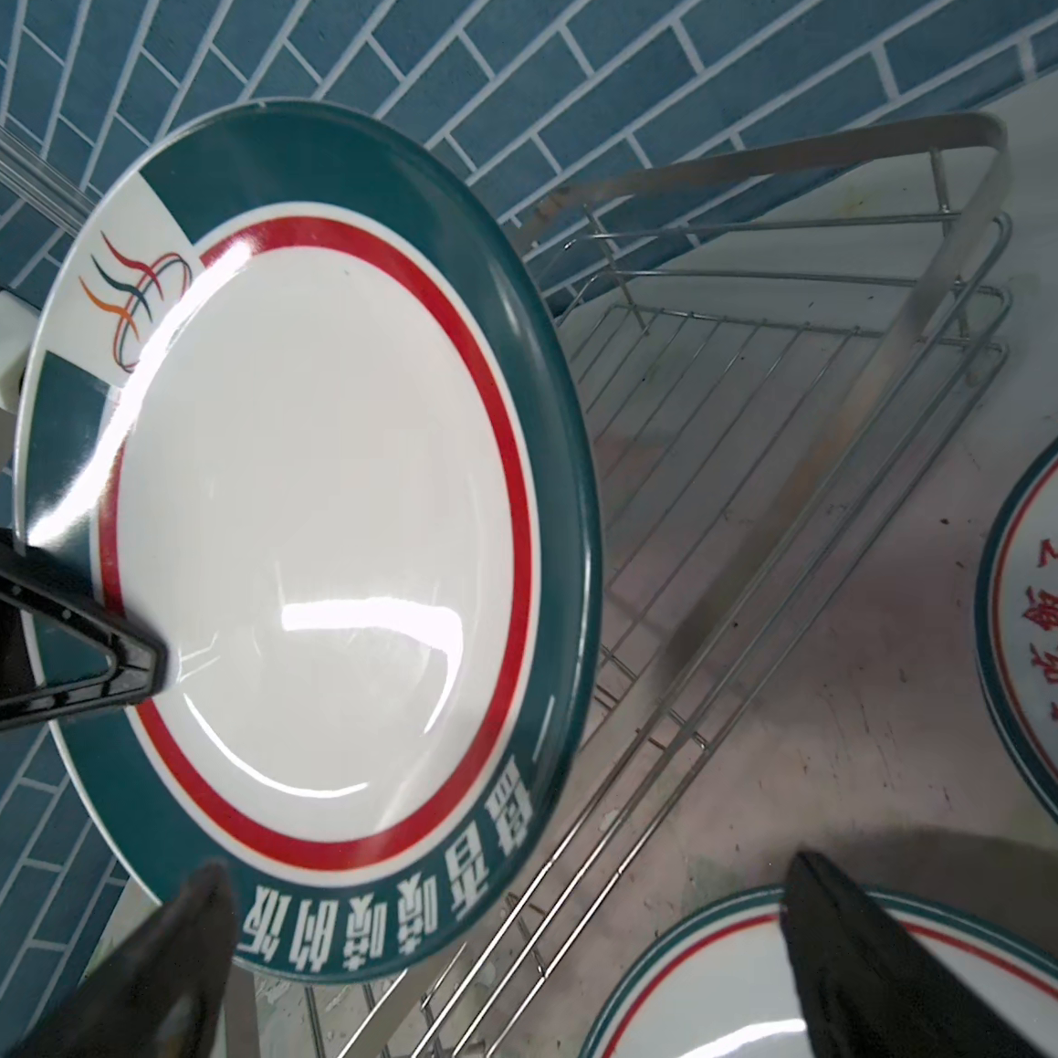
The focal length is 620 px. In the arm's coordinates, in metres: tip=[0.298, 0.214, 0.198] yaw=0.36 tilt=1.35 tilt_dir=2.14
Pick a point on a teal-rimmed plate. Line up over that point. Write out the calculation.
Teal-rimmed plate: at (702, 999)
Going straight down, the gripper lands at: (899, 1050)
Offset right in the picture ≈ -0.048 m
Offset up in the picture ≈ 0.015 m
Picture right, in the arm's axes = (cos(yaw), sin(yaw)) = (cos(0.36), sin(0.36)) = (0.936, 0.352)
Picture up, in the arm's axes = (-sin(yaw), cos(yaw)) = (-0.352, 0.936)
Move = offset right * picture right + offset up * picture up = -0.048 * (0.936, 0.352) + 0.015 * (-0.352, 0.936) = (-0.050, -0.003) m
New position = tip + move = (0.298, 0.214) + (-0.050, -0.003) = (0.248, 0.211) m
Distance to move = sqrt((-0.050)^2 + (-0.003)^2) = 0.050 m
Lined up before moving (within 0.02 m)? 0.050 >= 0.02, so no
